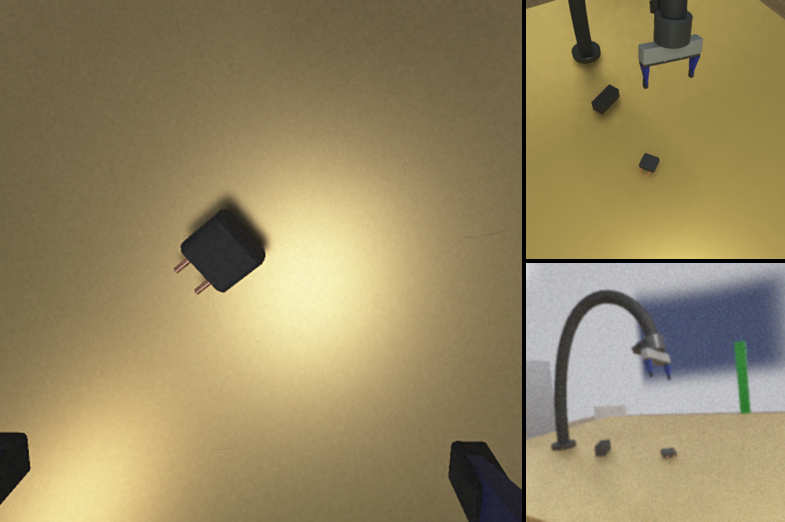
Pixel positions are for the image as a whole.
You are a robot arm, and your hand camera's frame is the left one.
- How far does the plug at (222,252) sit to either side of the jaws?
- Measured left/right from the fingertips, the plug at (222,252) sits 3.4 cm to the left.
- Find how much the plug at (222,252) is above or below the end effector axis, per the wrist camera.
- In the end effector's frame, the plug at (222,252)'s up/down displacement from the approach line is 0.9 cm up.
- Along the approach direction, how far must the gripper still advance to reach the plug at (222,252)?
- The axial distance from the jaws to the plug at (222,252) is 21.2 cm.
